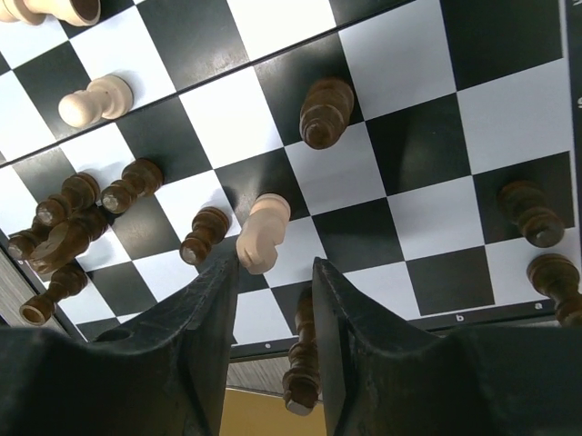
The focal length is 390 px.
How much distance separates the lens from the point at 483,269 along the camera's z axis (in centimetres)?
16.5

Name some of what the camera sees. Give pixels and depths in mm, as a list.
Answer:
- board (493, 117): 136 mm

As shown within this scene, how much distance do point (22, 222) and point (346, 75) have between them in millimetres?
174

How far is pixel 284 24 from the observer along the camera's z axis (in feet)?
0.432

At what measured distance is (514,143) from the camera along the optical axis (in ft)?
0.456

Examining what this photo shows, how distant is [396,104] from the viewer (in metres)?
0.139

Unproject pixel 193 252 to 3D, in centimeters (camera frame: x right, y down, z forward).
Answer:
(-3.8, 1.3, 15.2)

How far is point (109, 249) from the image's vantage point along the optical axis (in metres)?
0.193

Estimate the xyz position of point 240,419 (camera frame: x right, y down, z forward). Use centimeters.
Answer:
(-3.1, 12.2, 23.6)

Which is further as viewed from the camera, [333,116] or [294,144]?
[294,144]

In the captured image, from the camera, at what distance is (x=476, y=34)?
0.125 metres

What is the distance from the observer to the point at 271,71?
0.457 feet

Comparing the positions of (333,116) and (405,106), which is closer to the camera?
(333,116)

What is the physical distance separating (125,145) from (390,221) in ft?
0.375

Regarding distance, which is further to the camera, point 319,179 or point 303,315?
point 303,315

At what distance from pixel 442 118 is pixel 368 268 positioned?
0.228 ft

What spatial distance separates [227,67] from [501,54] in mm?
91

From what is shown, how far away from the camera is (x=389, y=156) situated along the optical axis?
0.486ft
